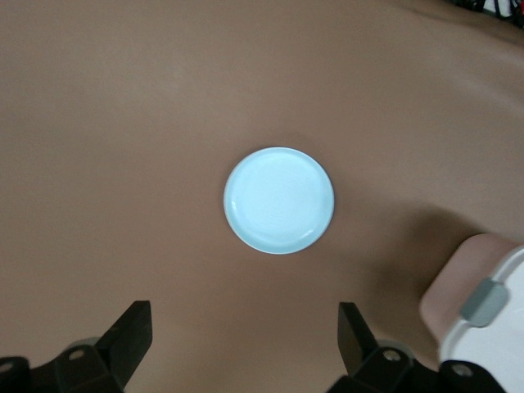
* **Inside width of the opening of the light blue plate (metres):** 0.17
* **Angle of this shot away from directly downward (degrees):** 9
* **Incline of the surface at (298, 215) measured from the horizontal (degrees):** 3
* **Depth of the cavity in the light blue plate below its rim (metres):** 0.01
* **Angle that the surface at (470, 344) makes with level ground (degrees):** 1
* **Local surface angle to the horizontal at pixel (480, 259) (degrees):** 80
